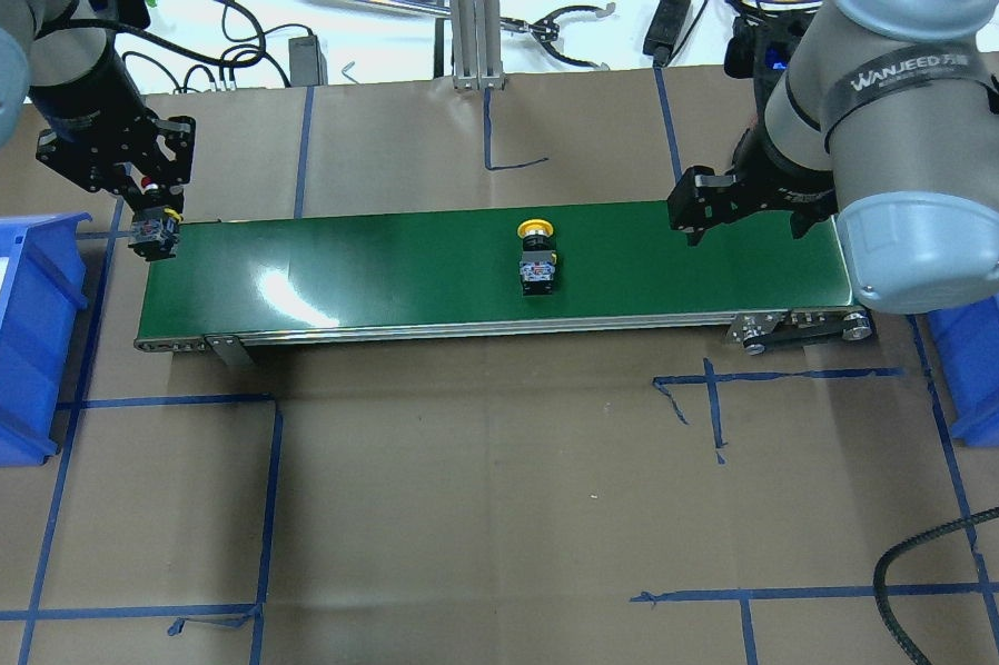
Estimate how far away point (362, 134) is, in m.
1.048
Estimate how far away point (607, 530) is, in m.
0.811
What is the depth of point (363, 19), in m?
1.249
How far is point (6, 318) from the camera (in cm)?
80.7
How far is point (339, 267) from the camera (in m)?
0.882
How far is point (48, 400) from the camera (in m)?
0.885
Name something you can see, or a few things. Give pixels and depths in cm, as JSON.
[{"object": "aluminium frame post", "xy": [476, 23], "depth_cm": 97.1}, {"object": "black power adapter", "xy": [668, 20], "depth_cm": 119.8}]
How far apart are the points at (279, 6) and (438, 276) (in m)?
0.719
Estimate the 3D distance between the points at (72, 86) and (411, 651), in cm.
56.8
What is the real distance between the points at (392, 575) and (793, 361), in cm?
50.2
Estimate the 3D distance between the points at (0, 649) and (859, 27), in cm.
90.7
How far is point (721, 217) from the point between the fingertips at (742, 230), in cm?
7.9
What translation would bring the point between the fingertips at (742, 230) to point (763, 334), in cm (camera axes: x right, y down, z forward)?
8.2, 7.8, 17.0
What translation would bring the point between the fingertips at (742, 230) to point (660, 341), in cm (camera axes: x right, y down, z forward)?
-2.3, 8.3, 20.9
